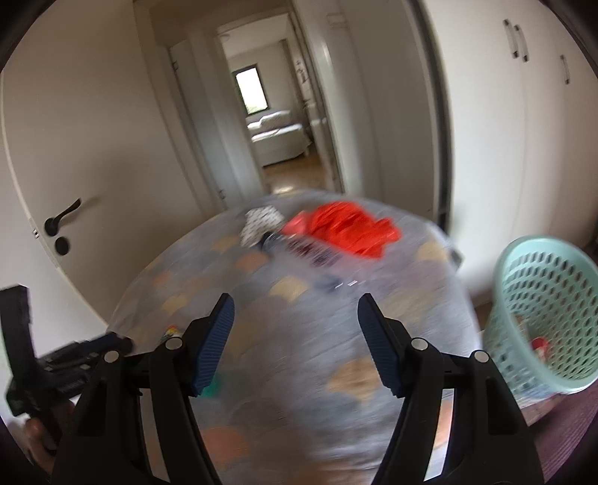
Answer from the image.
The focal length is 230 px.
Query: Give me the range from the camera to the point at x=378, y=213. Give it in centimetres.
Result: ~36.7 cm
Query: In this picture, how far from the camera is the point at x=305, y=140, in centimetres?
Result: ~361.6 cm
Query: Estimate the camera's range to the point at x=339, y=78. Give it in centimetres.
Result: ~80.4 cm
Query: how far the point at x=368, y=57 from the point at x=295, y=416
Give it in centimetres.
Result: ~102.8 cm
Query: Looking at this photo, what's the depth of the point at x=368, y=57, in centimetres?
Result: ~64.0 cm
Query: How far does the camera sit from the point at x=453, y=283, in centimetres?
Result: ~21.8 cm
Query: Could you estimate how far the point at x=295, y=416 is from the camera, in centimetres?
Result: ~16.0 cm
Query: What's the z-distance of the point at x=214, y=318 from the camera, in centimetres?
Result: ~9.1 cm
